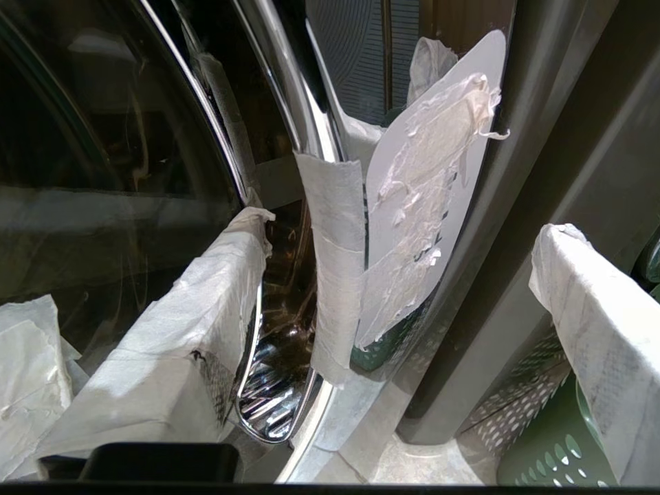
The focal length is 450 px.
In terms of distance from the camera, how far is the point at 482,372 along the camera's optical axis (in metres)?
0.43

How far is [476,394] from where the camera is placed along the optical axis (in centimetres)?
47.6

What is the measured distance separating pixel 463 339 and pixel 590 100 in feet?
0.72

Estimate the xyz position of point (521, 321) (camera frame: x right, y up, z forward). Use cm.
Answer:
(16.0, -6.2, 36.5)

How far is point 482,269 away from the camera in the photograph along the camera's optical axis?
0.30 m

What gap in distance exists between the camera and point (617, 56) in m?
0.18

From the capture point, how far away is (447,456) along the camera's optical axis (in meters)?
0.60

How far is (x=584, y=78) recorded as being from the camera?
0.20 meters

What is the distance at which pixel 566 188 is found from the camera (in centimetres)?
23.9

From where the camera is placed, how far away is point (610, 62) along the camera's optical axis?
7.37 inches

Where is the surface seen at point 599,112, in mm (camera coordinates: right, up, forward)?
(127, 64, 205)

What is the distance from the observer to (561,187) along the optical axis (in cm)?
23.9

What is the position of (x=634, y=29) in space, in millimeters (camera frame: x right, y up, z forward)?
(124, 89, 175)
